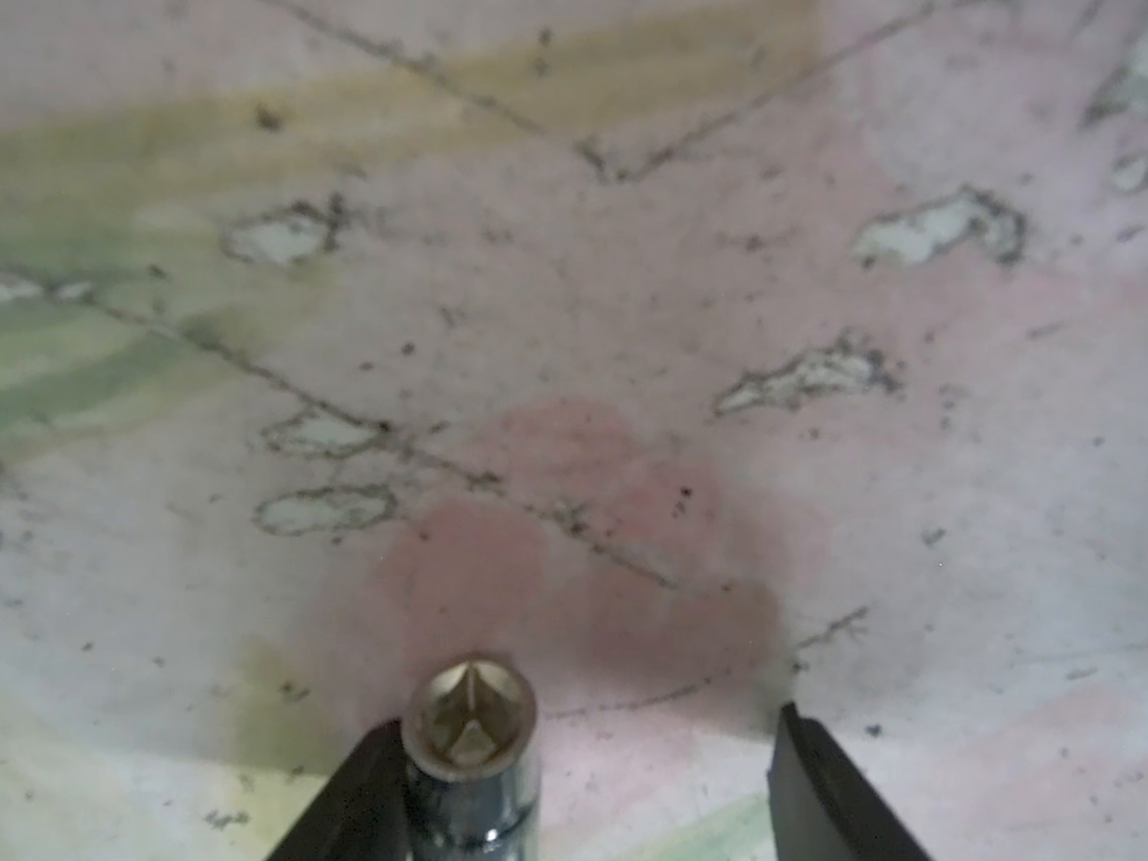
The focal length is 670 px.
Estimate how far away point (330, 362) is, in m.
0.07
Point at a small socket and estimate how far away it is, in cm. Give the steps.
Location: (472, 778)
Endpoints: (405, 795), (538, 789)
Span in pixels = √((538 - 405)² + (795 - 789)²) = 133 px
True span ≈ 1.7 cm
Depth = focal length × true span / span in pixels = 670 × 1.7 / 133 = 8.6 cm
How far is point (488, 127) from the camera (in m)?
0.06
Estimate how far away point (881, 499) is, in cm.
8.4
